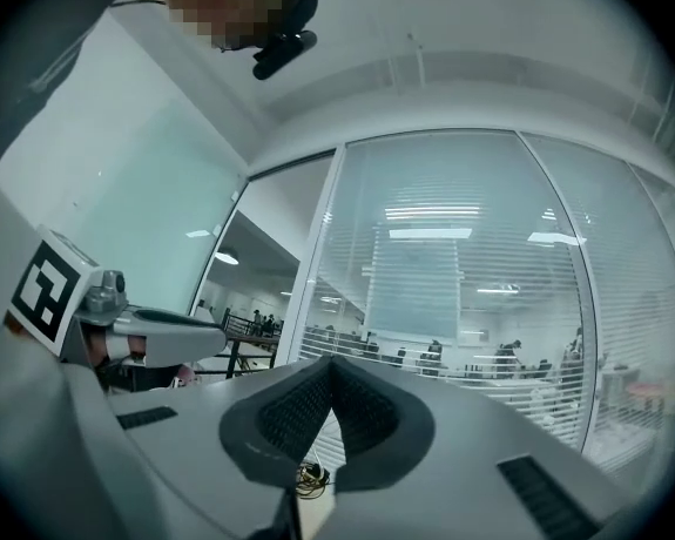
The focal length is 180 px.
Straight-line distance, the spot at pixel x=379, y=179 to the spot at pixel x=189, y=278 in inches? 53.1
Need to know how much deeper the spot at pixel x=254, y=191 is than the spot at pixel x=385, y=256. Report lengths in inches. 40.7
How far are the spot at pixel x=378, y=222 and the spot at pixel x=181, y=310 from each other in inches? 52.6
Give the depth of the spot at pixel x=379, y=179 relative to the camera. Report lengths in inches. 31.6
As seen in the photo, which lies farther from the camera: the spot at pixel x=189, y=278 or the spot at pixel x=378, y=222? spot at pixel x=189, y=278
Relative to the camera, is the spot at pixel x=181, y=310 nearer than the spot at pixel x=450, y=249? No
